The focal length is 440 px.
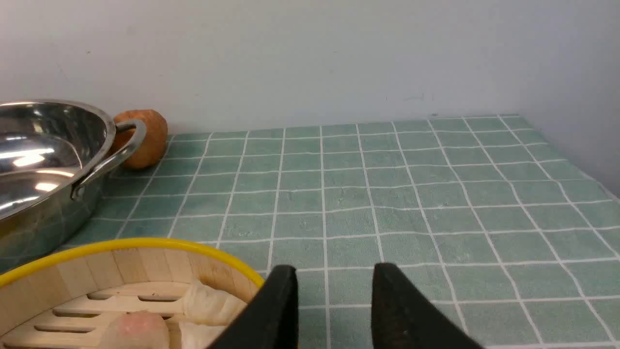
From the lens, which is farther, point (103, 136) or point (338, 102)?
point (338, 102)

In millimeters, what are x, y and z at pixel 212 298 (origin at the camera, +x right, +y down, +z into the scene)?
(-72, 78, 297)

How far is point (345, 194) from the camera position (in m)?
0.436

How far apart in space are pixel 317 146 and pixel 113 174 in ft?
0.761

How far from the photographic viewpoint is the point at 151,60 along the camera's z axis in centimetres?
51.7

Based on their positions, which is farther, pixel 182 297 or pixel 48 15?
pixel 48 15

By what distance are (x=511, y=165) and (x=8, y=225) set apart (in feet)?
1.451

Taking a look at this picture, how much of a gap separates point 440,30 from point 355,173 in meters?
0.191

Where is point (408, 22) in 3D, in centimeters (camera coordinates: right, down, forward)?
(9.9, -17.8, 49.0)

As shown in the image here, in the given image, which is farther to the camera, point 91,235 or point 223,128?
point 223,128

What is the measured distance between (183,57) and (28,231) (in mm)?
261

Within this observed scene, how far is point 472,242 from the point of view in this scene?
35.8 cm

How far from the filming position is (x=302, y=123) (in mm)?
564

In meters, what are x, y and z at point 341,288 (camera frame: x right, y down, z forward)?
(0.016, 0.079, 0.328)

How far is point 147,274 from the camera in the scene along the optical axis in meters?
0.321

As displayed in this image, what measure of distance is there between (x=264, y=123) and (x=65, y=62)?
24.2 cm

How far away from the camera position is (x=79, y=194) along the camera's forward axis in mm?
371

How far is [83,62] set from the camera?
0.518 m

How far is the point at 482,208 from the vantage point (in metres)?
0.396

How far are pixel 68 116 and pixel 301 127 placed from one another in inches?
10.30

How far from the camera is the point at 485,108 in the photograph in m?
0.549
